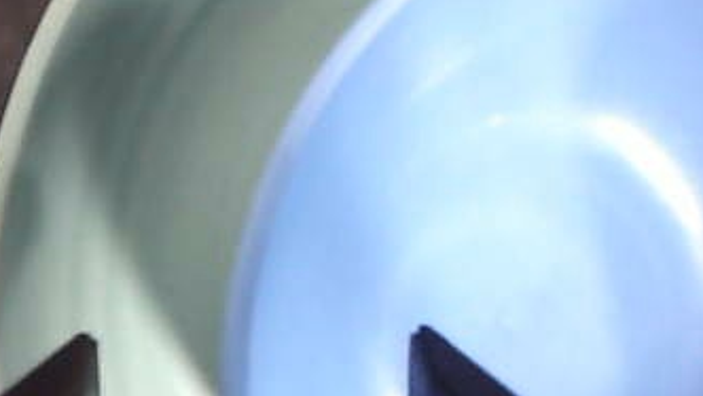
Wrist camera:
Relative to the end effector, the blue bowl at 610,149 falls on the right.
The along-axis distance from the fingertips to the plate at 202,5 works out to 5 cm.
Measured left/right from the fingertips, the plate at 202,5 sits 1 cm left.
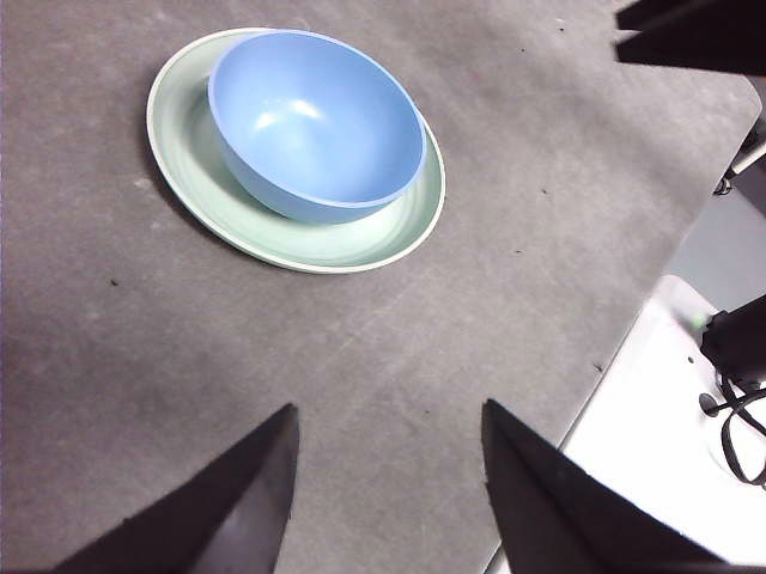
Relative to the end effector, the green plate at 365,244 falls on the left.
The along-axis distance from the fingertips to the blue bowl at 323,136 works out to 30 cm.
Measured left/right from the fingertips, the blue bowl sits 5 cm left.
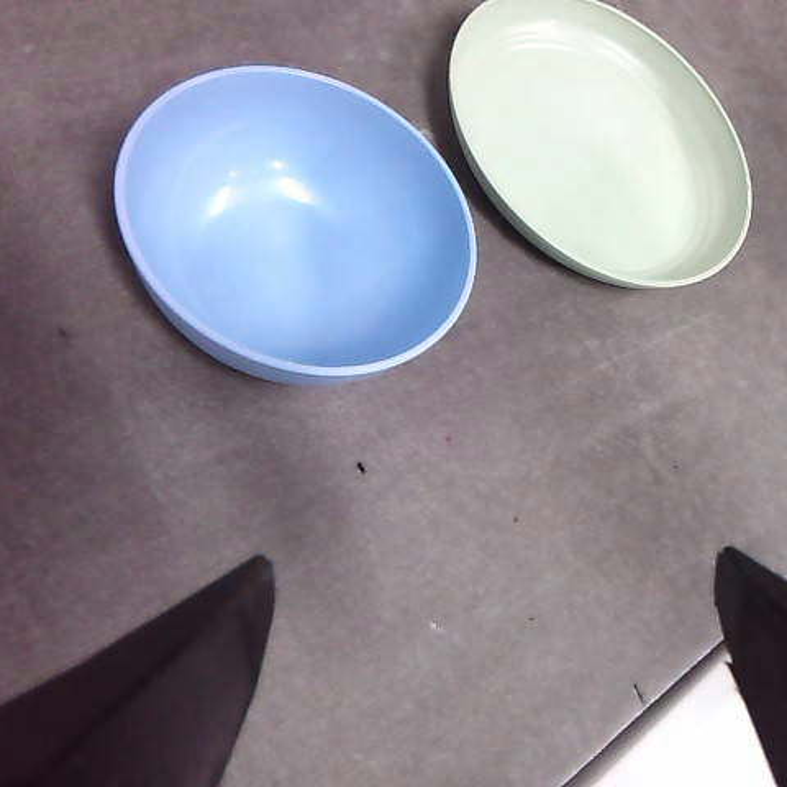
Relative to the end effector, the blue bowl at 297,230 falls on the left.
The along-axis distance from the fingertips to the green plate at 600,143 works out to 37 cm.
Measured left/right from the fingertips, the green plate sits 6 cm right.
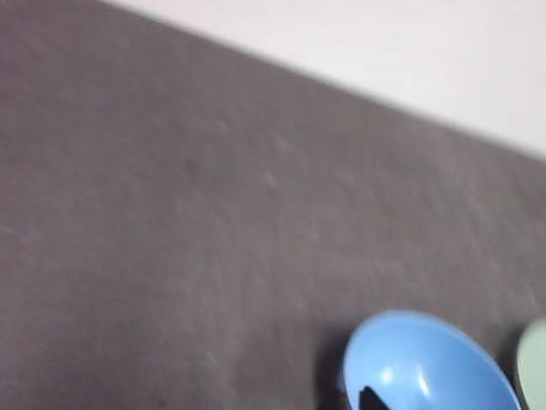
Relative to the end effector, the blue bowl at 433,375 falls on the right.
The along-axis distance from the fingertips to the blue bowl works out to 26 cm.
